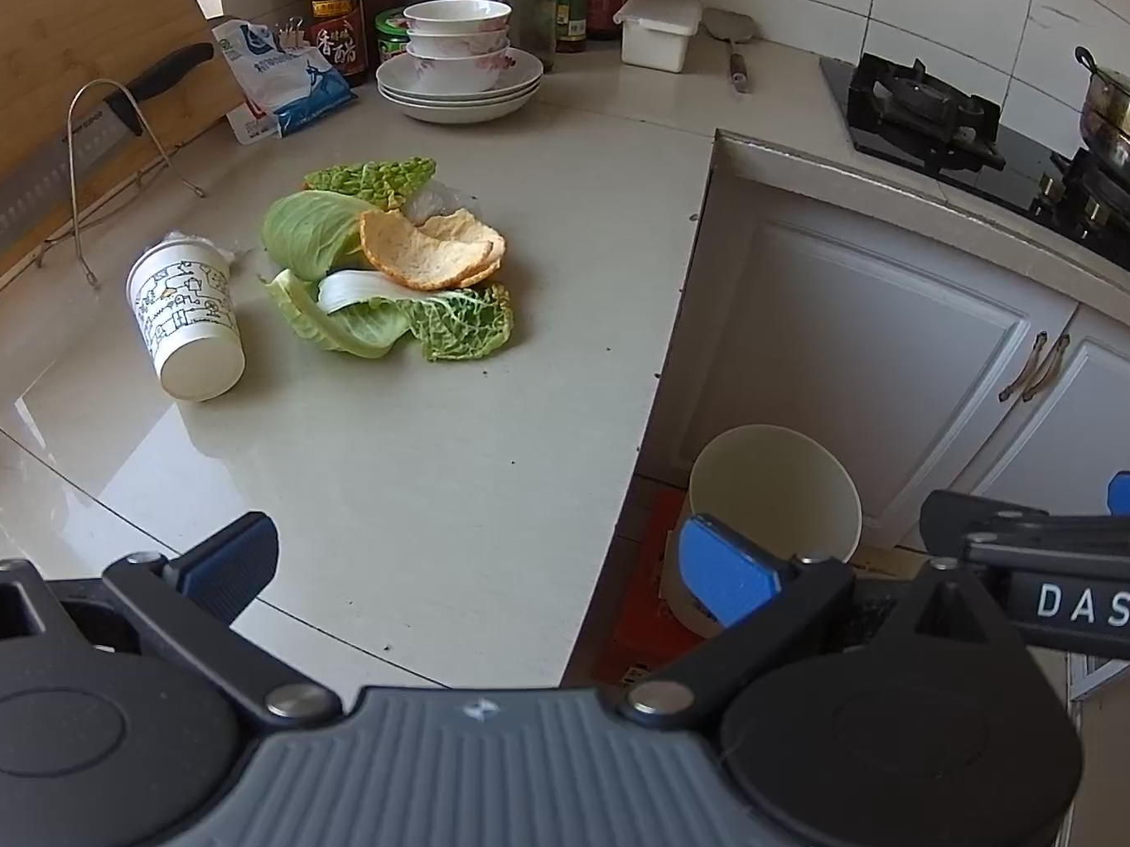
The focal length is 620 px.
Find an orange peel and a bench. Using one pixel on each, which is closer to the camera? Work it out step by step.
Orange peel: pixel (434, 250), depth ≈ 41.7 cm
Bench: pixel (405, 479), depth ≈ 31.7 cm
Depths: 31.7 < 41.7
Closer to the camera: bench
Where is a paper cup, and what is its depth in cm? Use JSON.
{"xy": [189, 320], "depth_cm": 32.4}
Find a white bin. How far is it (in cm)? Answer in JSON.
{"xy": [778, 494], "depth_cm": 84.6}
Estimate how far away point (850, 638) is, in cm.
8.2
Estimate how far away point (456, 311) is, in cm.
38.7
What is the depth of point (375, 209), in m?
0.412
